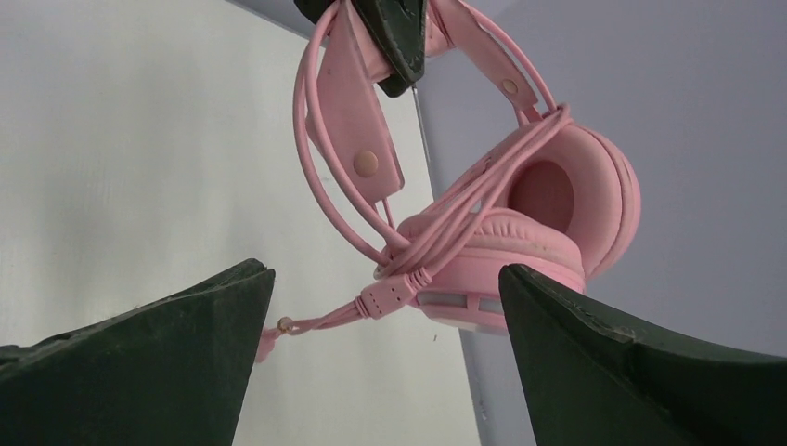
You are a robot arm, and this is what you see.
Prompt: To get the ear cup at (512,239) more centred, should the arm rotate the camera a bit right?
(A) yes (B) no
Response: (A)

Prompt: Suppose a half-photo thumbnail must include the padded pink headphones at (539,209). Which half, left or right, should it show?
(A) right (B) left
Response: (A)

